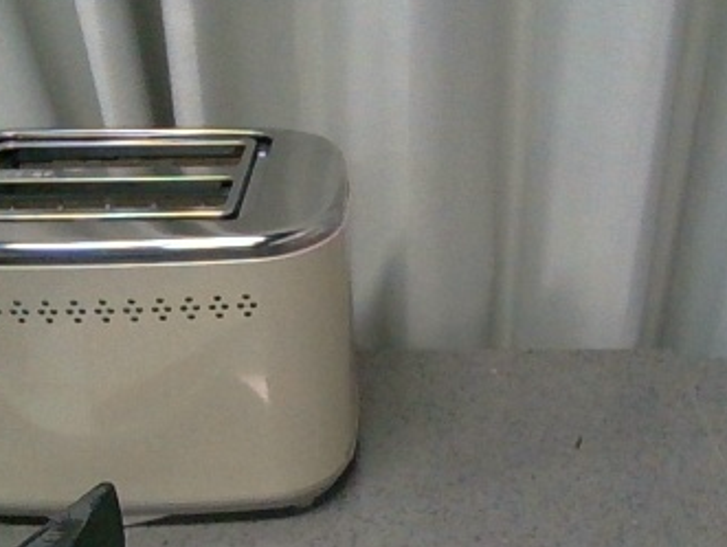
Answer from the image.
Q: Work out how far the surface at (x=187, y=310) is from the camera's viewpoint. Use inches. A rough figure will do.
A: 16 in
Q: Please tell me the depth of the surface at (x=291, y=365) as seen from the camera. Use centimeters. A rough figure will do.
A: 44 cm
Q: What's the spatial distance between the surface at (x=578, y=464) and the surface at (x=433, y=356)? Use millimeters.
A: 150 mm
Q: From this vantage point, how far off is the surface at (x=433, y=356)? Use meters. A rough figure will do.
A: 0.64 m
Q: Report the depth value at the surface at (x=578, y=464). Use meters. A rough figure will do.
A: 0.53 m
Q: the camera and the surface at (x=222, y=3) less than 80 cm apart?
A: Yes
